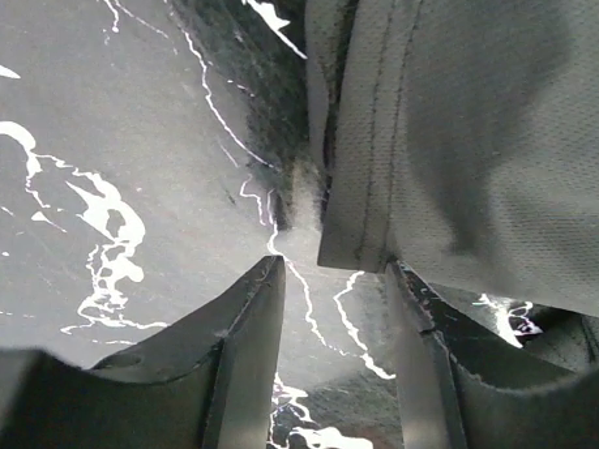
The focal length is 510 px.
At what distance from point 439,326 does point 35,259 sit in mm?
139

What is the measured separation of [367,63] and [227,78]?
0.04 meters

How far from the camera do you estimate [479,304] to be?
0.17m

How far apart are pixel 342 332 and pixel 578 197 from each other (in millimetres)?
96

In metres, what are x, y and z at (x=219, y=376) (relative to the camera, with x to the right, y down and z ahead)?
(-0.011, 0.022, 0.075)

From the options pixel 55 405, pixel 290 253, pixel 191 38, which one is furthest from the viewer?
pixel 290 253

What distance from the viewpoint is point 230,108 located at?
0.440ft

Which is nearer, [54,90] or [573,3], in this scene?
[573,3]

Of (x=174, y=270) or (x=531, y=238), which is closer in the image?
(x=531, y=238)

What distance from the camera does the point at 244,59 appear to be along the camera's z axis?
0.12 m

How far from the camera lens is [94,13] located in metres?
0.12

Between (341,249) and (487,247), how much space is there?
0.04 metres

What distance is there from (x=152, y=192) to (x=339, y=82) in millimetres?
66

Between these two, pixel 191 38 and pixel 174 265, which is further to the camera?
pixel 174 265

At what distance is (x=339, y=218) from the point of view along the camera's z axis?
14.3 cm

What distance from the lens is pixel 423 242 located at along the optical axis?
144 millimetres

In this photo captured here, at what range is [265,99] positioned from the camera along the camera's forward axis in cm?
13.2

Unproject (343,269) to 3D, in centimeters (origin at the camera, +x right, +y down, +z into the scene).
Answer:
(1.4, 1.4, 15.5)

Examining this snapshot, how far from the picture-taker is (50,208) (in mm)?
160

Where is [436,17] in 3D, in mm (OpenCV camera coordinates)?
(32, -48, 113)

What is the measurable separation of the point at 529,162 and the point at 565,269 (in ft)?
0.12

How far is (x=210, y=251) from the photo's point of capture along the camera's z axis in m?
0.17

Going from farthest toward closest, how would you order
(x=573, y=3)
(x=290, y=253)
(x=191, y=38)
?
(x=290, y=253) → (x=191, y=38) → (x=573, y=3)
